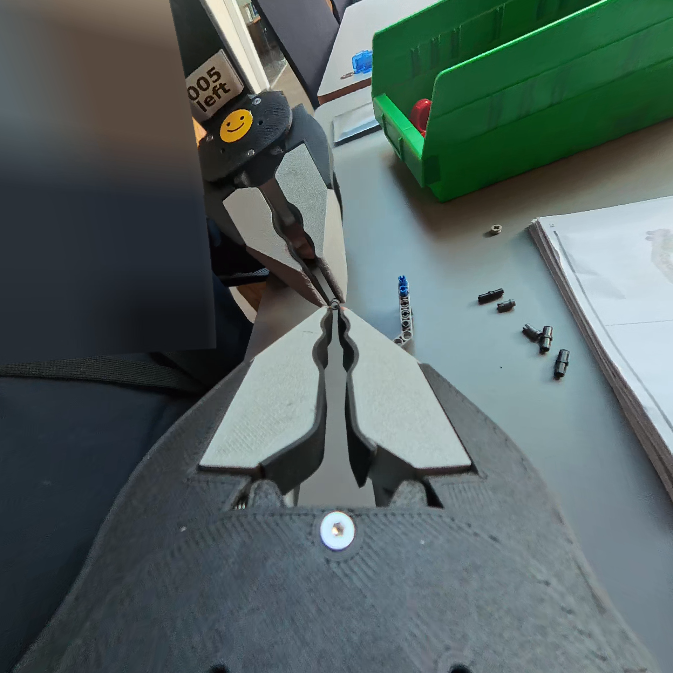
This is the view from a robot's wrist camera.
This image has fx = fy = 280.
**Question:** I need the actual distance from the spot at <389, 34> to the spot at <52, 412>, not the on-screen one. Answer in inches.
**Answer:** 18.3in.

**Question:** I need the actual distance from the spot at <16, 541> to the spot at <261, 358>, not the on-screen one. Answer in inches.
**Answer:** 6.3in.

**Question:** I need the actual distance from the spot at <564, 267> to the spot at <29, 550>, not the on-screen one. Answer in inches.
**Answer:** 13.3in.

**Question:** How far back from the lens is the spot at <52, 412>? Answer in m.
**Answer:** 0.161m.

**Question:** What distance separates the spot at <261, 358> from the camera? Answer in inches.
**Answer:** 3.8in.

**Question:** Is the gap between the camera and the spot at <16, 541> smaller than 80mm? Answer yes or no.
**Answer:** No.

